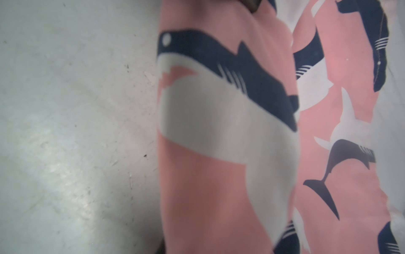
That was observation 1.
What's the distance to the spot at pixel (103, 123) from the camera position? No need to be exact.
8 cm.
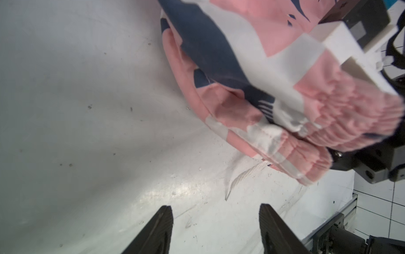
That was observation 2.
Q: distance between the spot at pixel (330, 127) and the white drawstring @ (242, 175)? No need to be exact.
14 cm.
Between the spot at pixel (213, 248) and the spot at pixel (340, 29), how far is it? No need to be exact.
23 cm.
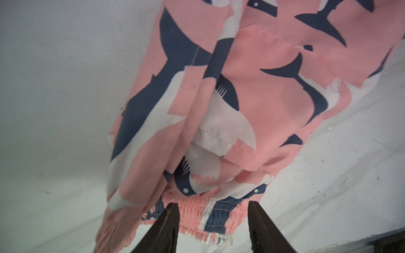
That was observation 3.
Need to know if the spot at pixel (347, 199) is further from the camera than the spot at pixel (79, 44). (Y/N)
Y.
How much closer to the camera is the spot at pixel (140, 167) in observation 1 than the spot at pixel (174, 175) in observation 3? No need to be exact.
4 cm.
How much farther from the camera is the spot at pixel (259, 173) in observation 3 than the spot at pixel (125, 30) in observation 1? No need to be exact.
5 cm.
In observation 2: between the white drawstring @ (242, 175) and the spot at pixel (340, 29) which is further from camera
The white drawstring @ (242, 175).
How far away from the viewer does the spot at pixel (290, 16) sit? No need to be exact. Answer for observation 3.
14 cm.
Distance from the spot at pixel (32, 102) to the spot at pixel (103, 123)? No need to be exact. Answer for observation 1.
3 cm.
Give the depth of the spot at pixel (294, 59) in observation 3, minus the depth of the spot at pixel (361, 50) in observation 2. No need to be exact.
3 cm.
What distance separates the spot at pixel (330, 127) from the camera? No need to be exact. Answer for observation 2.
7 cm.
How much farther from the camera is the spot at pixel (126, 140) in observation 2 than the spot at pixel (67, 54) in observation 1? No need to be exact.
4 cm.
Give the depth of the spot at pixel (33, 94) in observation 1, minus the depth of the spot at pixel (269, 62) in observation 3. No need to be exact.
-6 cm.
